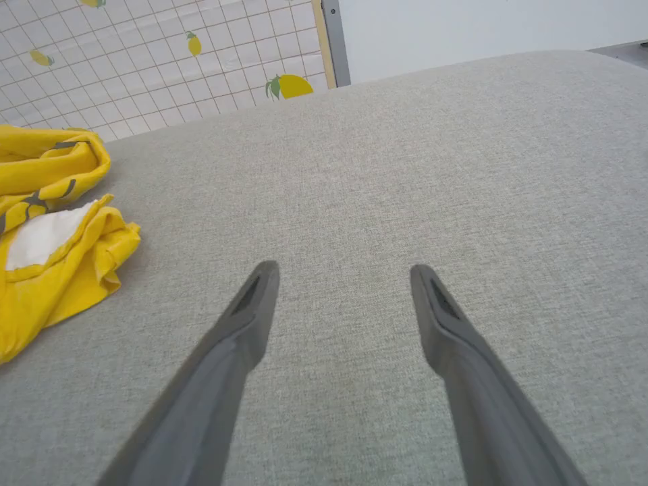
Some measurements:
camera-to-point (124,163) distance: 0.319 meters
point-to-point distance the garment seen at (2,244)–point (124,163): 0.132 meters
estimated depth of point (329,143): 0.264 meters
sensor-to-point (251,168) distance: 0.259 meters
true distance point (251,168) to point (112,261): 0.117 meters
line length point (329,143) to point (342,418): 0.201 meters
